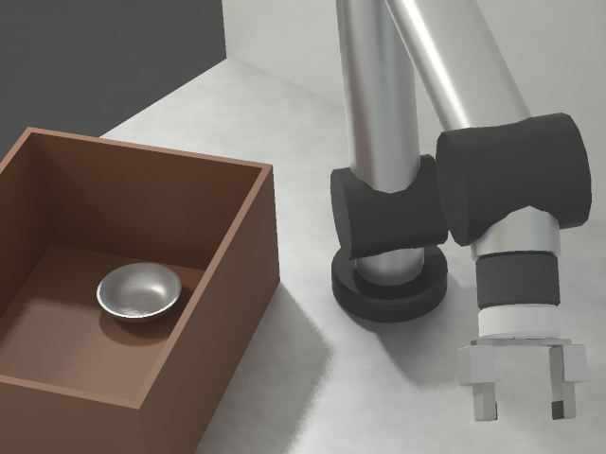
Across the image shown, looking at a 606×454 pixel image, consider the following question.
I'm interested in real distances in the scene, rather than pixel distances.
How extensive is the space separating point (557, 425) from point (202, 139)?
26.61 inches

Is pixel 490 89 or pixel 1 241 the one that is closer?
pixel 490 89

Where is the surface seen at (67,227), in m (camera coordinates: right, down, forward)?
(-0.283, 0.001, 2.015)

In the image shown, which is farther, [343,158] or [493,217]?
[343,158]

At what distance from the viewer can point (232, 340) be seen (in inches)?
71.91

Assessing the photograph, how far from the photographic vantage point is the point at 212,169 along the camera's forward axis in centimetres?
188.9

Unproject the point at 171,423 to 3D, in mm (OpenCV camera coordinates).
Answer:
(-131, 196, 1672)

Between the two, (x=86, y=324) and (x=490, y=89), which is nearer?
(x=490, y=89)

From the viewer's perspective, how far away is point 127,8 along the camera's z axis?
3.751 m

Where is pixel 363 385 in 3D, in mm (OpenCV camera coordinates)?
(66, 173, 1830)

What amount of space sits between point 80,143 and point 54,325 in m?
0.212

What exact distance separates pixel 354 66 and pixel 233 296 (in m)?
0.279

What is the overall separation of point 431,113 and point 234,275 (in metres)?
0.463

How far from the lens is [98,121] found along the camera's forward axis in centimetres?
340.5

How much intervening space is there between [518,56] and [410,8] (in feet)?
1.467

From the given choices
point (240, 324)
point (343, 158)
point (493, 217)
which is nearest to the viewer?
point (493, 217)

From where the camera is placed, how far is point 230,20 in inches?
91.66

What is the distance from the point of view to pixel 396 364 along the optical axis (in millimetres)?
1853

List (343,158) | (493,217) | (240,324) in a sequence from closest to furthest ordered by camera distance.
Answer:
(493,217), (240,324), (343,158)

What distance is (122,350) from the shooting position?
6.186 feet

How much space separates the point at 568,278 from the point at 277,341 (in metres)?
0.352

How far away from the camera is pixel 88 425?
5.281ft

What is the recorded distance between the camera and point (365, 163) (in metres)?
1.829
